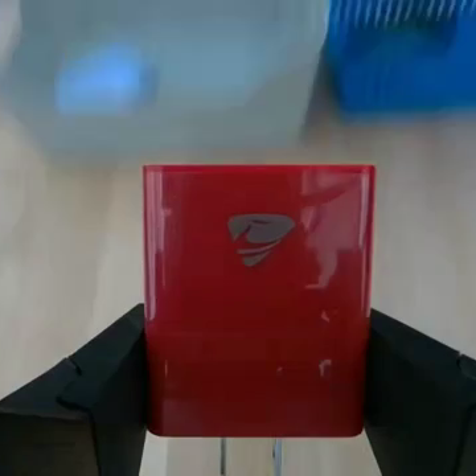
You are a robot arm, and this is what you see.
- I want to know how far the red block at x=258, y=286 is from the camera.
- About 8.2 centimetres.
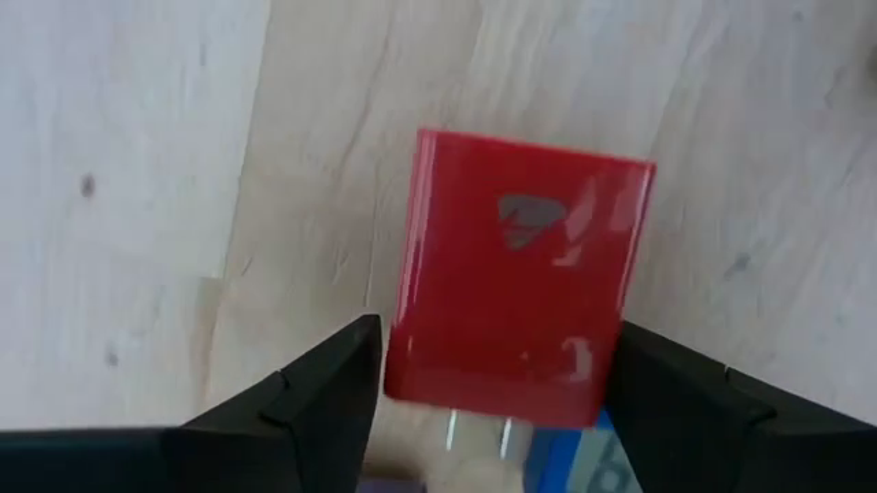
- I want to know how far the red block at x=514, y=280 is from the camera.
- About 8.4 centimetres.
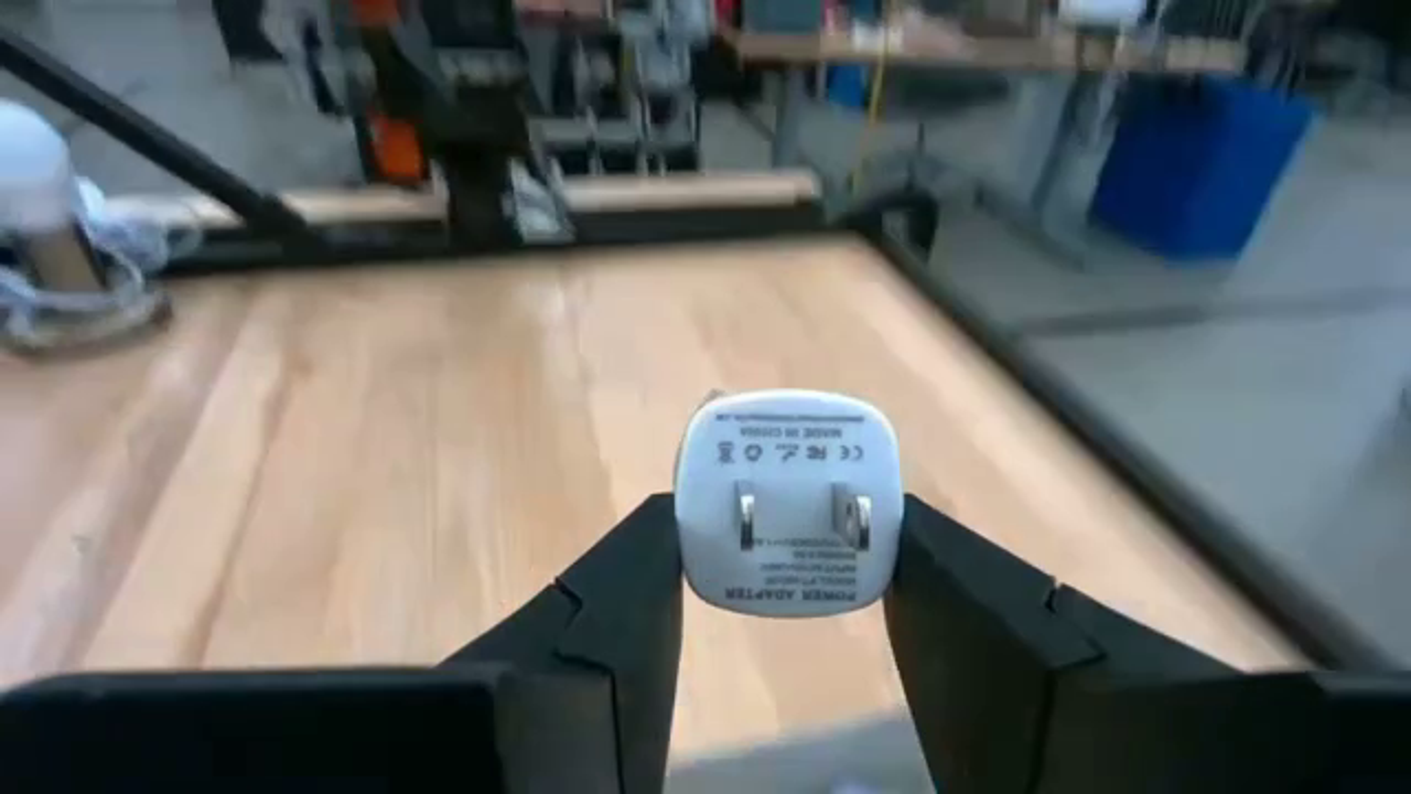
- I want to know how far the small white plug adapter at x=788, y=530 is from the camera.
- About 9.4 centimetres.
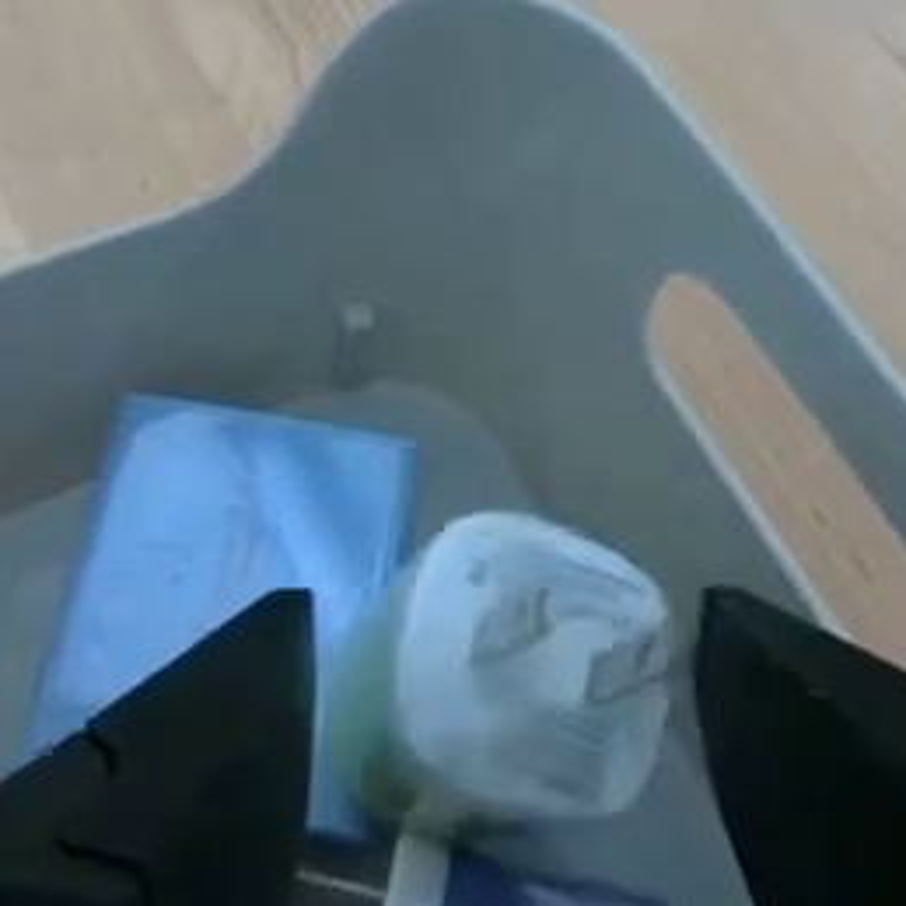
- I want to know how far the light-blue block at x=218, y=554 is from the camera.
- About 15.2 centimetres.
